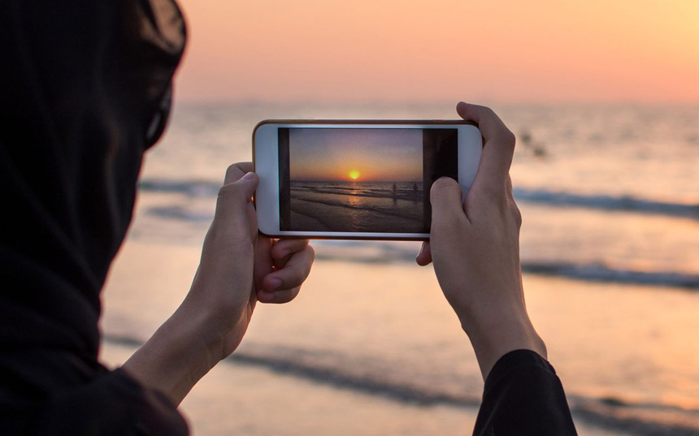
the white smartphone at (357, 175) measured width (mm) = 74
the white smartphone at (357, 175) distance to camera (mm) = 692
